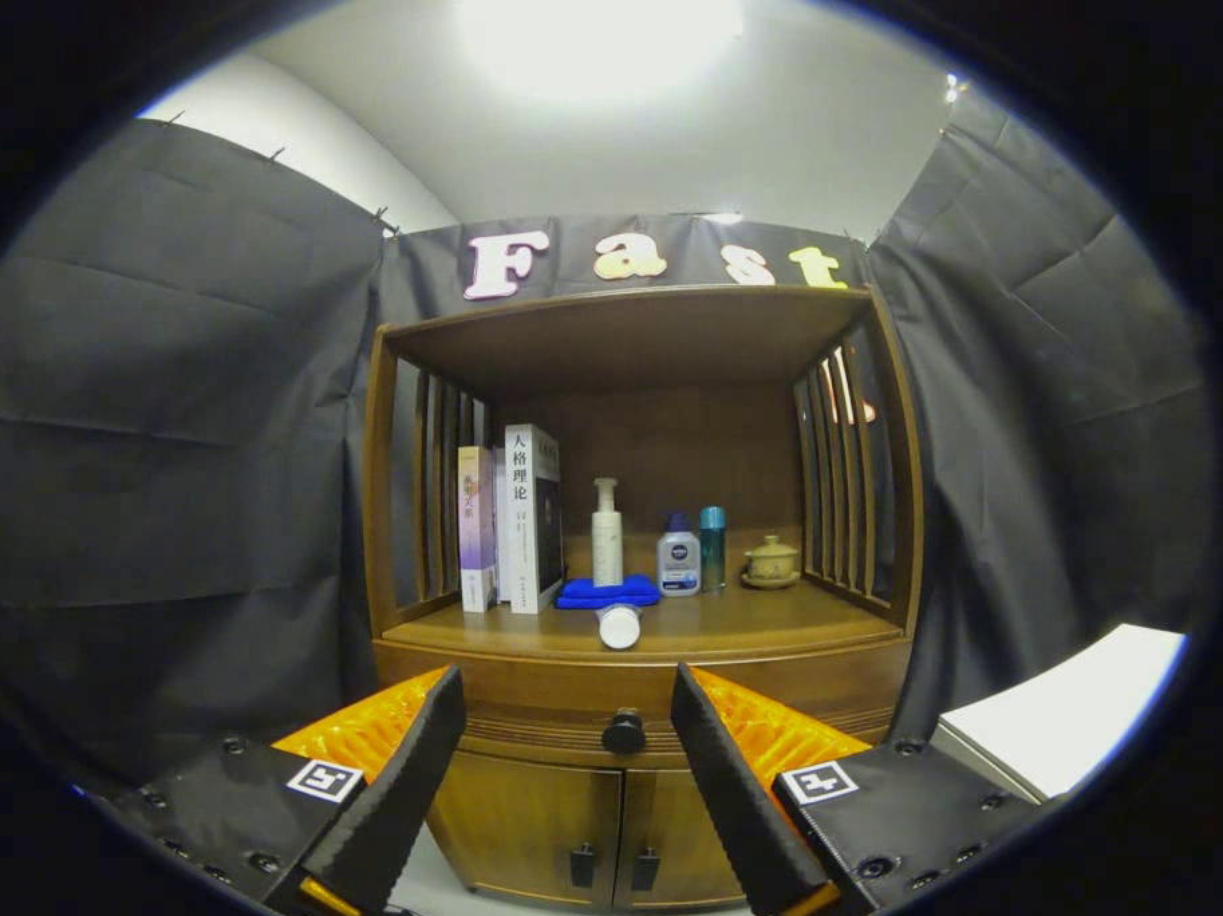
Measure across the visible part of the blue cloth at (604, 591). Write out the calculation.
Physical span ≈ 13.8 cm
Opposite edges: (558, 594), (657, 588)
Span in the image = √((657 − 558)² + (594 − 588)²) = 99 px
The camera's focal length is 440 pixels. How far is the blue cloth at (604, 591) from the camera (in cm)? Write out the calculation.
Depth = focal length × physical span / span in the image = 440 × 13.8 / 99 = 61.3 cm
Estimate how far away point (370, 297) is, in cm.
112.1
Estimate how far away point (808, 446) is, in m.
0.670
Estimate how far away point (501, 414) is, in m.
0.777
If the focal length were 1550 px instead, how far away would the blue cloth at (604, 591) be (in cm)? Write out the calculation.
Depth = focal length × physical span / span in the image = 1550 × 13.8 / 99 = 216.1 cm
